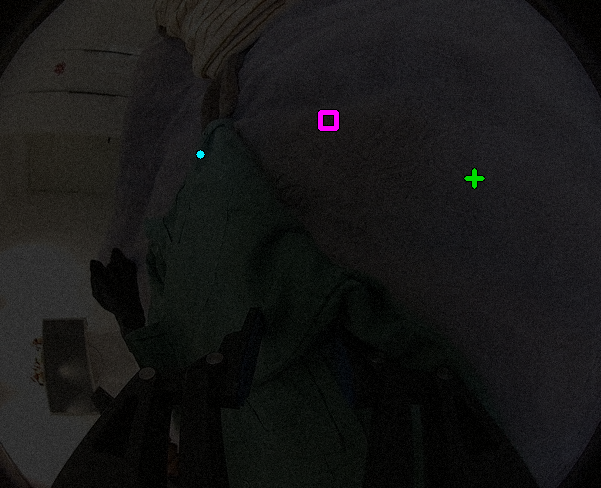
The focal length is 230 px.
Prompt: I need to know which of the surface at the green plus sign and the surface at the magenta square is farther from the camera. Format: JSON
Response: {"estimate": "surface at the magenta square"}

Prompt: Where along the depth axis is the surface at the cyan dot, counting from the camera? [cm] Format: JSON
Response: {"estimate_cm": 19.8}

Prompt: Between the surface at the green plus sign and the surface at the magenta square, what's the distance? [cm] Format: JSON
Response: {"estimate_cm": 9.3}

